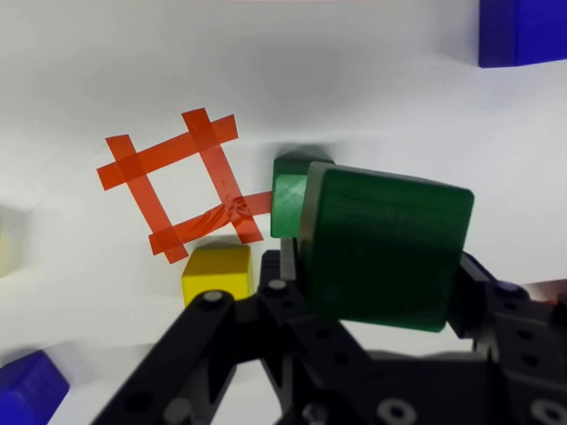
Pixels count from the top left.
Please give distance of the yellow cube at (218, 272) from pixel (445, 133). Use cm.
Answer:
Approx. 20.9 cm.
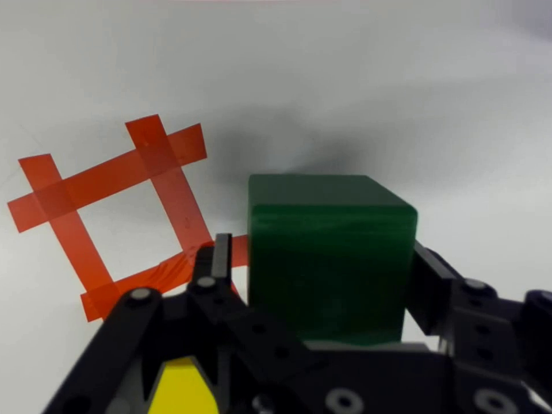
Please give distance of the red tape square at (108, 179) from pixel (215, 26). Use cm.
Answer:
Approx. 9.7 cm.
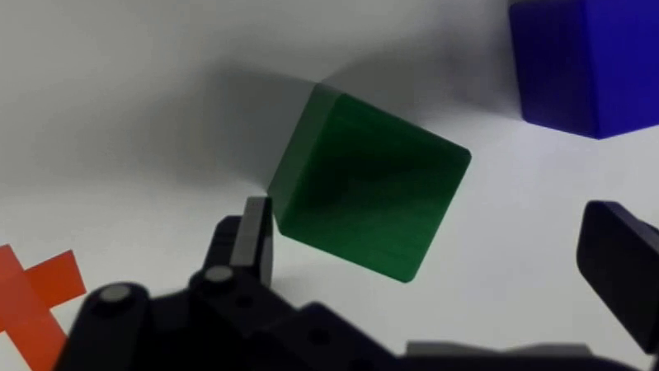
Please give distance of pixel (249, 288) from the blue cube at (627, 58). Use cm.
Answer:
Approx. 15.2 cm.
